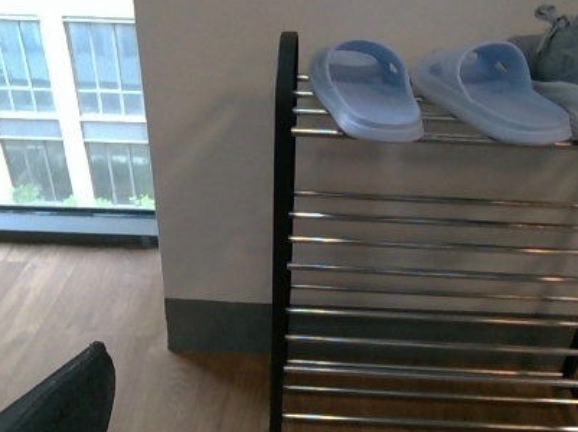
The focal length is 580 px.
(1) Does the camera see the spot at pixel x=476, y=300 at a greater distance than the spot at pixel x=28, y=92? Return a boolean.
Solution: false
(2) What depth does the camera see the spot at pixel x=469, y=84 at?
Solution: 21.7 in
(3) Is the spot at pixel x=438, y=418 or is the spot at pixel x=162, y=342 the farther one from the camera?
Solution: the spot at pixel x=162, y=342
